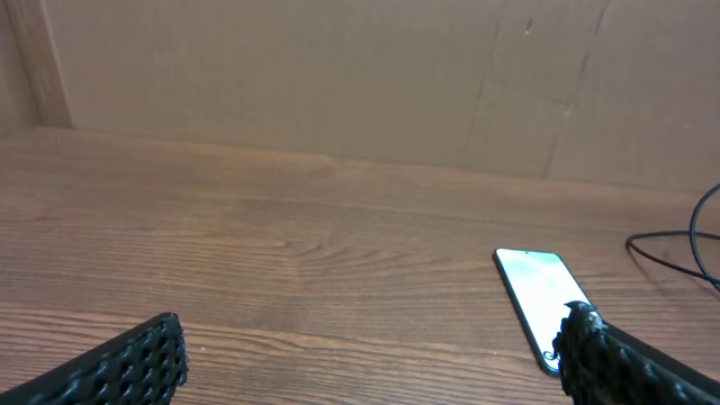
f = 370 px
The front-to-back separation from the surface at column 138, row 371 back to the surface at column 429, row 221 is 399 mm.
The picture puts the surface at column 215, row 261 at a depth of 364 mm.
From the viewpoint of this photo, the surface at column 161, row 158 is 551 mm away.
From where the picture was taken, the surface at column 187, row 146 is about 597 mm away.
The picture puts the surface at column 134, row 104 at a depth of 591 mm.
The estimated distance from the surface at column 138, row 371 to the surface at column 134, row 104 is 645 mm.
